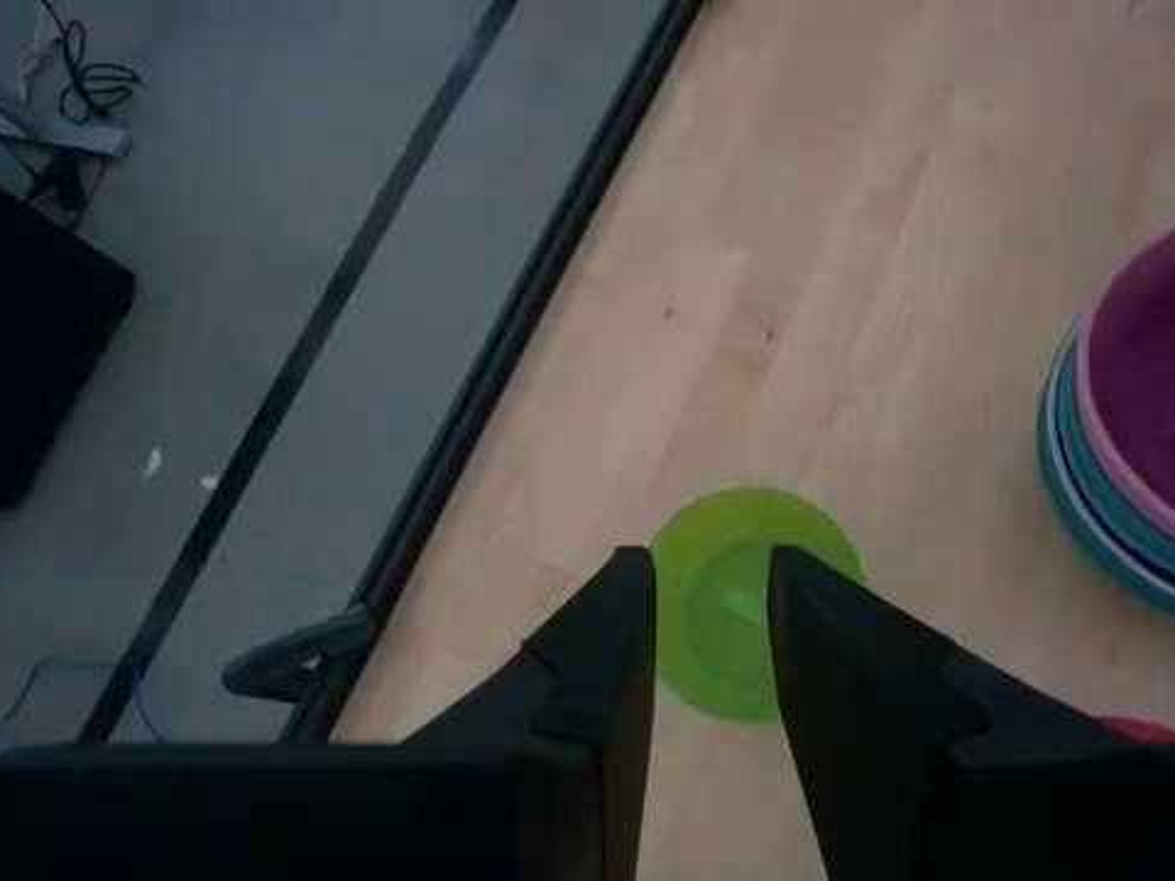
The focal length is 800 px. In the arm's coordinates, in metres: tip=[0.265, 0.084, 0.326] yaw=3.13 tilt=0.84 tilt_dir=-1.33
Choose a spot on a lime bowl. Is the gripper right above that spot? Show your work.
Lime bowl: at (745, 600)
Going straight down, the gripper lands at: (852, 770)
Error right in the picture: about -0.049 m
Error up in the picture: about 0.088 m
Picture right, in the arm's axes = (cos(yaw), sin(yaw)) = (cos(3.13), sin(3.13)) = (-1.000, 0.012)
Picture up, in the arm's axes = (-sin(yaw), cos(yaw)) = (-0.012, -1.000)
Move = error right * picture right + error up * picture up = -0.049 * (-1.000, 0.012) + 0.088 * (-0.012, -1.000) = (0.048, -0.089) m
Target = tip + move = (0.265, 0.084) + (0.048, -0.089) = (0.313, -0.005) m
Distance to move = sqrt(0.048^2 + (-0.089)^2) = 0.101 m
Lined up (within 0.02 m)? 0.101 >= 0.02, so no
